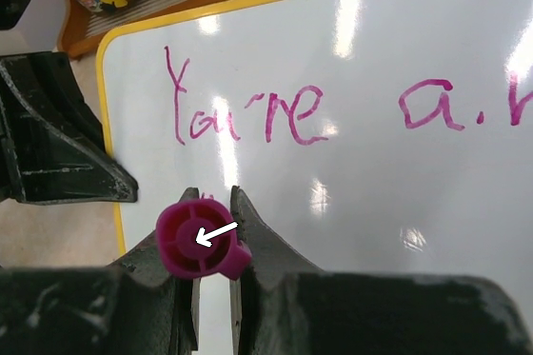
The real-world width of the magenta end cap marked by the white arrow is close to 1.7 centimeters.
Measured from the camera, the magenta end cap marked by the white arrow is 7.8 centimeters away.
